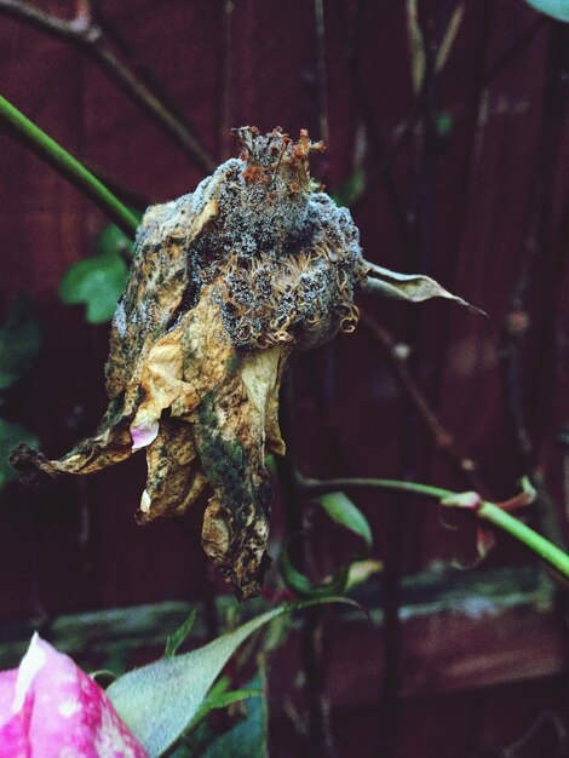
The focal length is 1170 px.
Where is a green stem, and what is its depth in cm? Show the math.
Location: (372, 484)
Edges: (298, 481), (454, 493)
Size in pixels = sqrt((454 - 298)^2 + (493 - 481)^2) = 156 px
Real size: about 2.2 cm
Depth = focal length * real size / size in pixels = 1170 * 2.2 / 156 = 16.5 cm
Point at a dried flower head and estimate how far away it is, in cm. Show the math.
Location: (225, 342)
Edges: (149, 520), (302, 131)
Size in pixels = sqrt((302 - 149)^2 + (520 - 131)^2) = 418 px
Real size: about 4.5 cm
Depth = focal length * real size / size in pixels = 1170 * 4.5 / 418 = 12.6 cm
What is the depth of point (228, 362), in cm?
12.2
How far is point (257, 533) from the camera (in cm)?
12.5
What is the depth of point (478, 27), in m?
0.233
